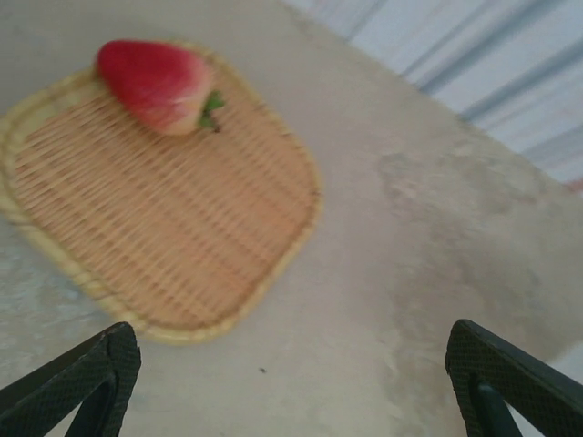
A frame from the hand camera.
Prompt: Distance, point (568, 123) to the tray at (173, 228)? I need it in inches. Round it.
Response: It comes to 21 in.

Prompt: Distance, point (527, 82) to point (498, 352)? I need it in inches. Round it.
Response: It comes to 19 in.

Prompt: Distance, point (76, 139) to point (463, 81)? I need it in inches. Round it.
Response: It comes to 17 in.

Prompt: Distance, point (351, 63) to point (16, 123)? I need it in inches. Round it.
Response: It comes to 13 in.

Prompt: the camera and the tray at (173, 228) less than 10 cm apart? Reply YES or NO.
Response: NO.

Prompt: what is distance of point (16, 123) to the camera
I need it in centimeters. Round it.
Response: Approximately 21 cm.

